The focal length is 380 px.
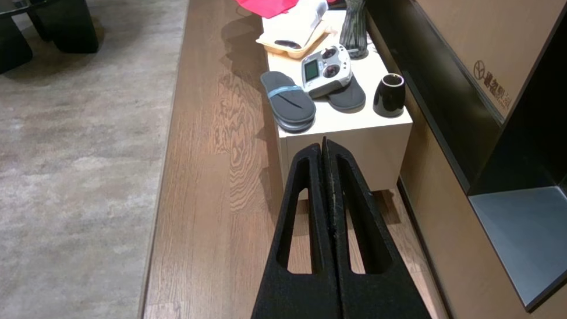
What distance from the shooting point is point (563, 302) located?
0.660 metres

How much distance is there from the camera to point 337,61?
1.110 metres

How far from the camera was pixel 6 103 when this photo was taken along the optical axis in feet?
6.011

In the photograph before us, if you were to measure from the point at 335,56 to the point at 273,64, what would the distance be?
8.87 inches

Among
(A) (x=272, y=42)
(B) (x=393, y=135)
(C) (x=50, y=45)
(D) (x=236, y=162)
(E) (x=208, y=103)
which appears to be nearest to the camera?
(B) (x=393, y=135)

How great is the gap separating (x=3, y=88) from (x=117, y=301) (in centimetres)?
145.1

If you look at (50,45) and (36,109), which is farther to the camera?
(50,45)

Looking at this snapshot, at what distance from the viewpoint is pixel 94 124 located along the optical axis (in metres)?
1.697

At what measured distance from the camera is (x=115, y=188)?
144.0 cm

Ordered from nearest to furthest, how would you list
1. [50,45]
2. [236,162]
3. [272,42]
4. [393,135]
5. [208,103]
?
[393,135]
[272,42]
[236,162]
[208,103]
[50,45]

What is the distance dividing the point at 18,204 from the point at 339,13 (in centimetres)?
142.1

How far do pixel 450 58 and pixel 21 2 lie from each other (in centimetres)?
177.5

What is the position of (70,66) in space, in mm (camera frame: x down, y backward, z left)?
(-500, -2025, 1152)

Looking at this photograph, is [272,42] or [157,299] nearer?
[157,299]

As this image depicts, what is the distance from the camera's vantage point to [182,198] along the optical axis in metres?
1.398

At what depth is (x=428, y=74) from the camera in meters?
1.074

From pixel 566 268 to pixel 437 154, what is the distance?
1.345 feet

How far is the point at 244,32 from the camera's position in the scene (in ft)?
7.243

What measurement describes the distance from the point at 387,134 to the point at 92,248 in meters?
1.039

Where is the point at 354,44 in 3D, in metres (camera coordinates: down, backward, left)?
(-0.387, -1.259, -0.234)

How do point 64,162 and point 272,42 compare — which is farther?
point 64,162

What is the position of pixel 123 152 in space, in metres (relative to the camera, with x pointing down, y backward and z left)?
(-0.031, -1.572, 0.676)

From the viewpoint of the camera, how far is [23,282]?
1.189 m
